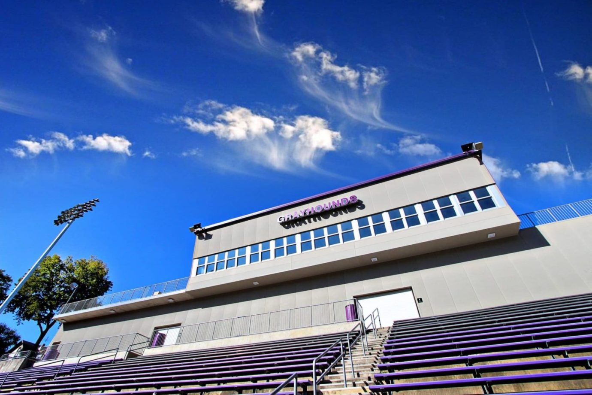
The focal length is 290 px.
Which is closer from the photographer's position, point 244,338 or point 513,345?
point 513,345

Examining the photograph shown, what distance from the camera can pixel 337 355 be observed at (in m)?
8.12

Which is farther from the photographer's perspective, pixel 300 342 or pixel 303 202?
pixel 303 202

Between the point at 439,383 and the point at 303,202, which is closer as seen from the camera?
the point at 439,383

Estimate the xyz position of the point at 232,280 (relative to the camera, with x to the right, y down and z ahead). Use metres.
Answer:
(-3.90, 5.06, 17.61)

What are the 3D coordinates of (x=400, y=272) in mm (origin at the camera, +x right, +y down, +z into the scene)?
(5515, 3975, 15172)

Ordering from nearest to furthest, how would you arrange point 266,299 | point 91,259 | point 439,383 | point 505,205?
point 439,383
point 505,205
point 266,299
point 91,259

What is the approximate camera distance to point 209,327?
17328mm

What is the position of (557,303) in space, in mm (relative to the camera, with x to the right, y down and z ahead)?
(9306, 3779, 10227)

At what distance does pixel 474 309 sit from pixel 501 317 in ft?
10.2

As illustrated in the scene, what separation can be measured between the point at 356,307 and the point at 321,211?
5872 millimetres

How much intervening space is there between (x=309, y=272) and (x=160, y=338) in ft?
34.7

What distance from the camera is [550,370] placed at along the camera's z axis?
5316mm

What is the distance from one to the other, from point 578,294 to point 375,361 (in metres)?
9.86

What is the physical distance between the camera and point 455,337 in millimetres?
7531

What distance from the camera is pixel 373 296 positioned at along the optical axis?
15.2 meters

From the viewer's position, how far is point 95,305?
22219mm

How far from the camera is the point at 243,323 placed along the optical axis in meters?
16.6

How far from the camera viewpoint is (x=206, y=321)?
18109 millimetres

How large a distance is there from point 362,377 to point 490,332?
4.14m

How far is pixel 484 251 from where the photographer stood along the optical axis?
46.4 ft

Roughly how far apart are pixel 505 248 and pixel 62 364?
23.0 m

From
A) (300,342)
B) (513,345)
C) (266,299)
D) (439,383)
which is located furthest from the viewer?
(266,299)
